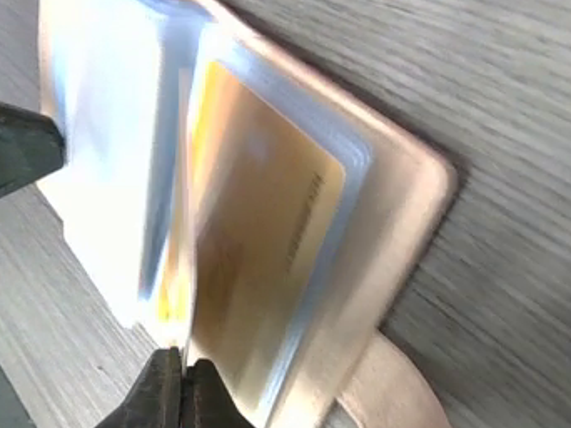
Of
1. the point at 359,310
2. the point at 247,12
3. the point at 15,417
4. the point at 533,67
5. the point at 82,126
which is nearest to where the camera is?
the point at 533,67

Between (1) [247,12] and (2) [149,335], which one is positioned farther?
(2) [149,335]

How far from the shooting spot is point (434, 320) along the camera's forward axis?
13.2 centimetres

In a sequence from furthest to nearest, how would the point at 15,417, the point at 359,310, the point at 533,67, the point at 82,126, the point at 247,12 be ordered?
the point at 15,417 → the point at 82,126 → the point at 247,12 → the point at 359,310 → the point at 533,67

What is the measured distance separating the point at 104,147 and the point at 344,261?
0.09 m

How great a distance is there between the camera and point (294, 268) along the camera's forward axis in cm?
14.8

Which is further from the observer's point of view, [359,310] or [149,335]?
[149,335]

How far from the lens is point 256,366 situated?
0.539 feet

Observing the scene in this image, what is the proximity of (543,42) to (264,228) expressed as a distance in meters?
0.07

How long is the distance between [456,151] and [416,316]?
0.03 m

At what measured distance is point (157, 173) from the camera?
0.572 feet

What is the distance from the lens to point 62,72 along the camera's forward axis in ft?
0.67

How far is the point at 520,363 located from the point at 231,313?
2.90 inches

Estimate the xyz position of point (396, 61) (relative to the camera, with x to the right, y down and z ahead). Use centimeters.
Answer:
(2.1, -2.9, 13.3)

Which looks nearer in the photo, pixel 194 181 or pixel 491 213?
pixel 491 213

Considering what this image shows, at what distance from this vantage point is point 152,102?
0.548ft

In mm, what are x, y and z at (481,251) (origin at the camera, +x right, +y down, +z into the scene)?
(35, 7, 124)

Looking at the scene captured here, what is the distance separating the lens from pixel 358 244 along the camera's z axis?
5.38 inches

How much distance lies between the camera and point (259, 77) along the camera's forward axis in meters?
0.15

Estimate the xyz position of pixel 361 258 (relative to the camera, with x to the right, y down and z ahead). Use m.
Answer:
(0.015, 0.009, 0.137)

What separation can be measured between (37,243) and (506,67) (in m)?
0.21

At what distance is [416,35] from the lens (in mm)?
129

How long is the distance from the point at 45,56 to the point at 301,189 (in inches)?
4.65
